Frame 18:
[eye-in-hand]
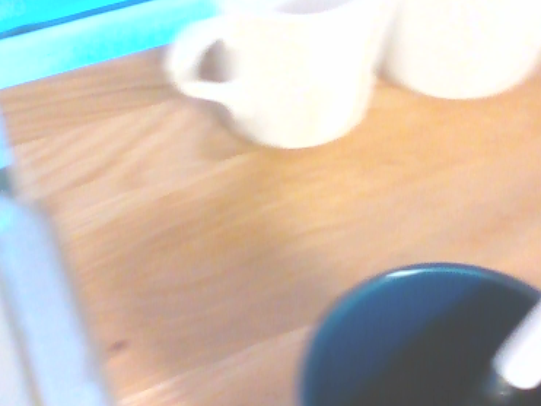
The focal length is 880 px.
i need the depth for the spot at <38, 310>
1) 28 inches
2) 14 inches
2
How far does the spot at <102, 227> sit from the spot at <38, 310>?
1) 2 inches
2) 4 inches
1
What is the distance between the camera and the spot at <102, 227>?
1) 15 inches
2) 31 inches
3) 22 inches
1
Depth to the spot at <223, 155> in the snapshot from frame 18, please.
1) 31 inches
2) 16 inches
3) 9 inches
2
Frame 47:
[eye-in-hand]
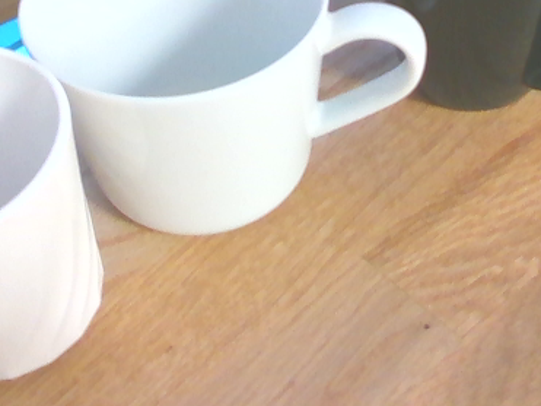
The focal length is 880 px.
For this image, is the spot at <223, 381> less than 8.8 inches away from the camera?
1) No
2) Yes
1
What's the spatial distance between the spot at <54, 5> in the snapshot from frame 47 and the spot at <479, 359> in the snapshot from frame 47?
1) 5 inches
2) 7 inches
2
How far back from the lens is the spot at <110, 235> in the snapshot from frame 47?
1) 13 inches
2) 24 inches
1
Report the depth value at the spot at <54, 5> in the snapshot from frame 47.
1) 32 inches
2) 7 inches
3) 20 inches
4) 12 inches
4
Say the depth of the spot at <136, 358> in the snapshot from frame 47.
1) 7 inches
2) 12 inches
2
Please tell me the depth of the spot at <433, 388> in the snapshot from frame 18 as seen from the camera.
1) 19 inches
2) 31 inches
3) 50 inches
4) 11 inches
4
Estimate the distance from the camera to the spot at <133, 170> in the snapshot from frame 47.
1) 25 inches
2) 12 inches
2
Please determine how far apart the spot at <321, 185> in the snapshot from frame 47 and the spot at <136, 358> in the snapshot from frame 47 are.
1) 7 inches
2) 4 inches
2
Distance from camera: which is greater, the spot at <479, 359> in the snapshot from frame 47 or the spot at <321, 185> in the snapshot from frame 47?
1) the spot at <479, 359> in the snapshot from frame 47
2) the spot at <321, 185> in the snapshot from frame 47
2
